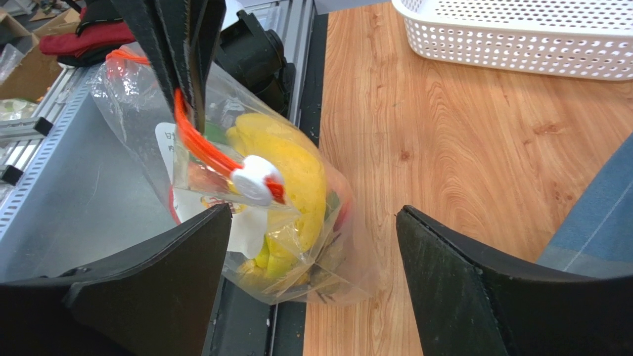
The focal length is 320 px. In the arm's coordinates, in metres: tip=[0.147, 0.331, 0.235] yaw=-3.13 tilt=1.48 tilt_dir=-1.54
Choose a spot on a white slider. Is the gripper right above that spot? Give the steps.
White slider: pixel (249, 177)
Going straight down, the gripper lands at: (355, 310)
Error right in the picture: about -0.015 m
Error up in the picture: about -0.003 m
Picture right, in the arm's axes = (cos(yaw), sin(yaw)) = (cos(-3.13), sin(-3.13)) = (-1.000, -0.012)
Picture up, in the arm's axes = (-sin(yaw), cos(yaw)) = (0.012, -1.000)
Move = error right * picture right + error up * picture up = -0.015 * (-1.000, -0.012) + (-0.003) * (0.012, -1.000) = (0.015, 0.003) m
New position = tip + move = (0.147, 0.331) + (0.015, 0.003) = (0.162, 0.334) m
Length of the move = sqrt(0.015^2 + 0.003^2) = 0.015 m
Lined up (within 0.02 m)? 0.015 < 0.02, so yes
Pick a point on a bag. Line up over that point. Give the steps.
Bag: pixel (302, 258)
Going straight down, the gripper lands at: (355, 310)
Error right in the picture: about -0.017 m
Error up in the picture: about -0.002 m
Picture right, in the arm's axes = (cos(yaw), sin(yaw)) = (cos(-3.13), sin(-3.13)) = (-1.000, -0.012)
Picture up, in the arm's axes = (-sin(yaw), cos(yaw)) = (0.012, -1.000)
Move = error right * picture right + error up * picture up = -0.017 * (-1.000, -0.012) + (-0.002) * (0.012, -1.000) = (0.017, 0.002) m
New position = tip + move = (0.147, 0.331) + (0.017, 0.002) = (0.164, 0.333) m
Length of the move = sqrt(0.017^2 + 0.002^2) = 0.017 m
Lined up already (within 0.02 m)? 0.017 < 0.02, so yes
